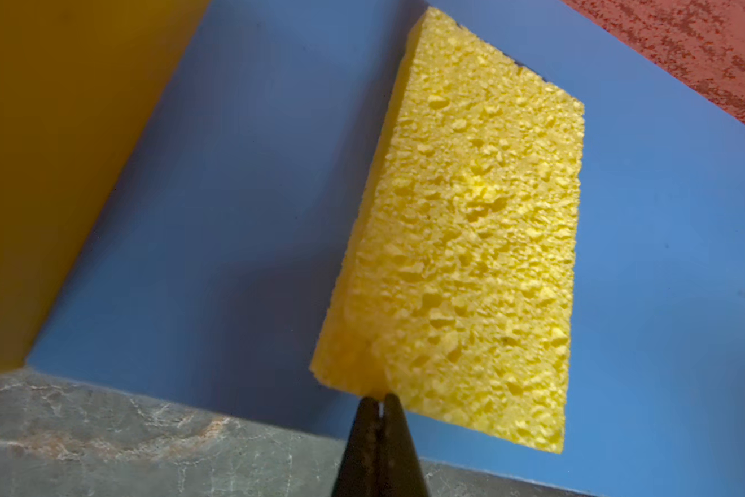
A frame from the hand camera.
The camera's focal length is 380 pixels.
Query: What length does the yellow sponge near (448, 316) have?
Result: approximately 11.9 cm
